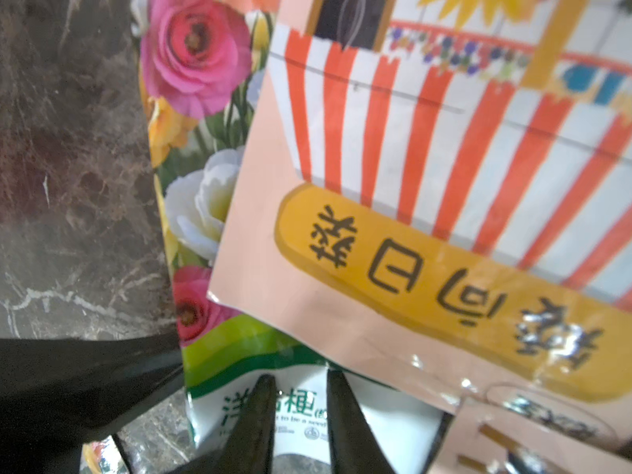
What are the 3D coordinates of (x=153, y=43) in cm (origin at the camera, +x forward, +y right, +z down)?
(7.0, -4.5, -5.0)

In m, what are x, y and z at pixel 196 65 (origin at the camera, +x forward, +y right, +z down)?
(0.070, -0.033, -0.044)

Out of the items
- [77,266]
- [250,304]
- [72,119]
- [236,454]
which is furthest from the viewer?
[77,266]

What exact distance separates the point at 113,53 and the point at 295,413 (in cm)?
14.1

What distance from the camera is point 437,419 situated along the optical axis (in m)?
0.082

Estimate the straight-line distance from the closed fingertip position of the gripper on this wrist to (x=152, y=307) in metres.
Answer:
0.081

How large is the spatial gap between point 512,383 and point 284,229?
0.230 feet

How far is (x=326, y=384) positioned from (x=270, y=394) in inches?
0.75

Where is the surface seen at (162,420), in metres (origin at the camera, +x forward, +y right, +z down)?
(0.145, -0.087, 0.097)

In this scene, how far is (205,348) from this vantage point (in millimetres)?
84

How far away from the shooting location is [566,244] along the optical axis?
0.060m

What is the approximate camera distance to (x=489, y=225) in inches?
2.50

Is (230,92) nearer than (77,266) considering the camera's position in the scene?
Yes

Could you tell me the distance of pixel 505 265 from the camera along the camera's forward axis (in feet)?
0.214

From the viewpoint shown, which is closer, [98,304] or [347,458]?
[347,458]

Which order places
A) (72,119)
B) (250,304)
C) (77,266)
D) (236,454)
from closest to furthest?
1. (236,454)
2. (250,304)
3. (72,119)
4. (77,266)

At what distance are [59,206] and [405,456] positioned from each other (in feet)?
0.609

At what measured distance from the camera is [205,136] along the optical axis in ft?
0.244

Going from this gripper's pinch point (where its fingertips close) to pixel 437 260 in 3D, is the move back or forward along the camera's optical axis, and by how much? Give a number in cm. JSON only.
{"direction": "back", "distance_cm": 2.7}

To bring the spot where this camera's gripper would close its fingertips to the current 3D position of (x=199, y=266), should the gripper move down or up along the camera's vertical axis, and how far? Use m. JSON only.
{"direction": "up", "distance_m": 0.042}

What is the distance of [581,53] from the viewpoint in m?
0.051

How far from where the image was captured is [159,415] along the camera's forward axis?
5.71 inches

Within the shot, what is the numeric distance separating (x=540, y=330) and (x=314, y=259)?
56 millimetres

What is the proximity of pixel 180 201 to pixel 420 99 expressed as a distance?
6.8 centimetres

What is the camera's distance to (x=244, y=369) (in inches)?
3.44

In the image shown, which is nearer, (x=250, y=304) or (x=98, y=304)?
(x=250, y=304)

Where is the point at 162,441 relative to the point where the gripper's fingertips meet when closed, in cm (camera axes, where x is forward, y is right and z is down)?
(5.5, -8.5, 6.1)
